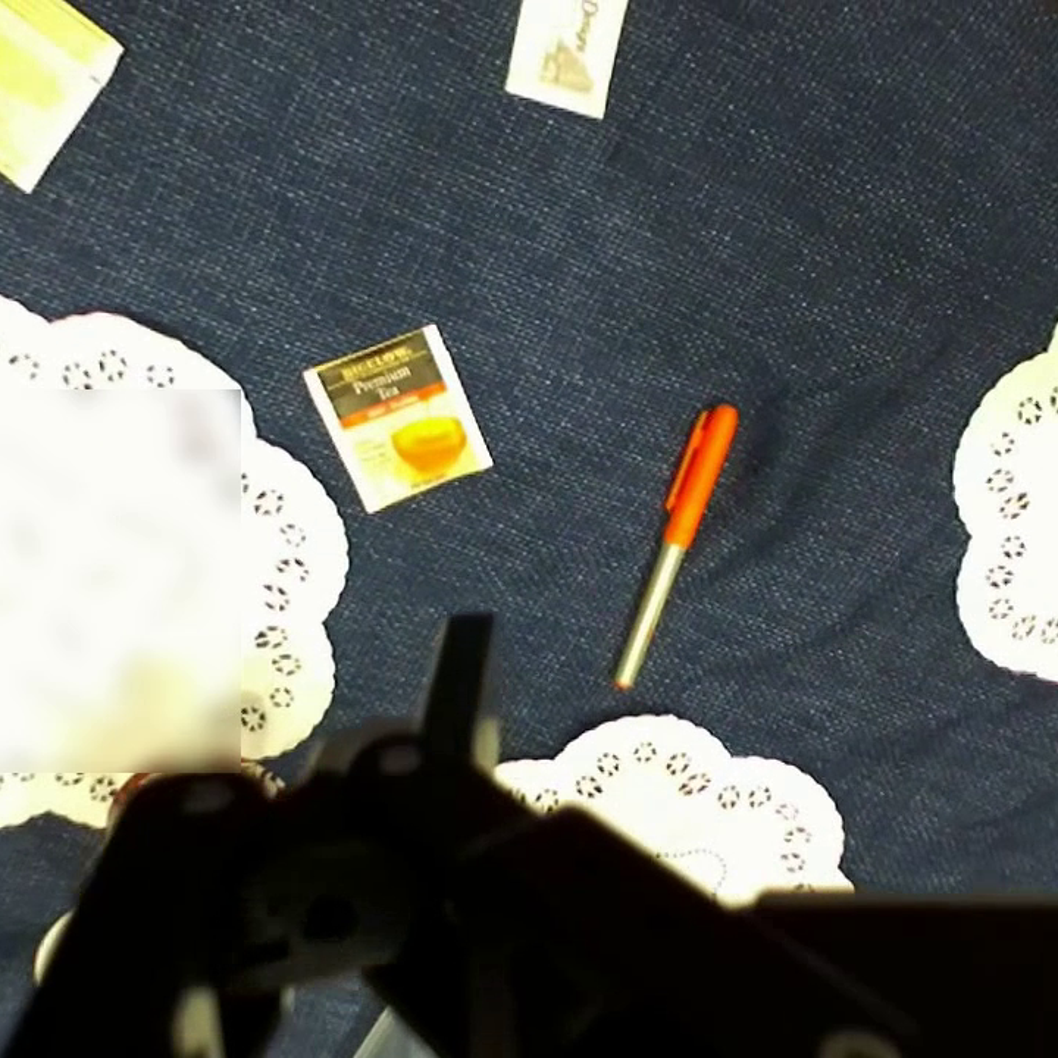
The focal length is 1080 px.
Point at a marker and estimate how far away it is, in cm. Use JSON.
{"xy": [700, 465], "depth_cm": 46.1}
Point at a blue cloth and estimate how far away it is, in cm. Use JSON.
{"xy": [798, 244], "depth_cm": 43.9}
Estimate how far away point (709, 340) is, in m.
0.448
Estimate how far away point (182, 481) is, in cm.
43.6
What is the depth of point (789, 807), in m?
0.535
